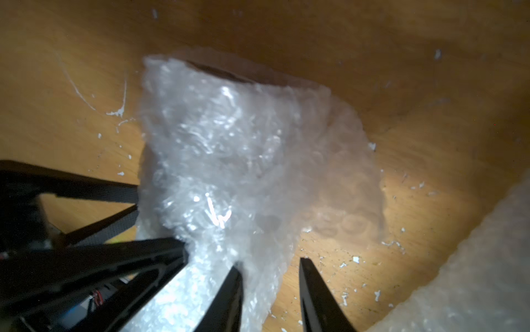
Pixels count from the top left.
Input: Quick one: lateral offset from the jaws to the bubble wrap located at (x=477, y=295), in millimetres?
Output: 96 millimetres to the right
